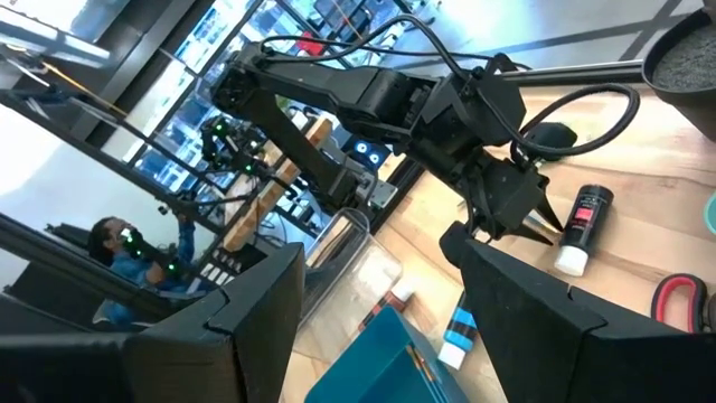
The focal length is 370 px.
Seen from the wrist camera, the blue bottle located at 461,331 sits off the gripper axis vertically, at 23.2cm down.
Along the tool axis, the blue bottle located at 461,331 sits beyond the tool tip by 23.8cm.
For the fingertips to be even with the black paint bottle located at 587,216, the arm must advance 25.4cm.
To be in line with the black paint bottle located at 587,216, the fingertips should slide 23.2cm to the right.
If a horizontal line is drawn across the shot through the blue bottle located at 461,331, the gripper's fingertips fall above it.
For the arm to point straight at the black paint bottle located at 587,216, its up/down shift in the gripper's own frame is 9.6cm down.
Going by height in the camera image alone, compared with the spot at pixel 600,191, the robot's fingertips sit lower.
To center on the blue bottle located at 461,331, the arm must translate right.
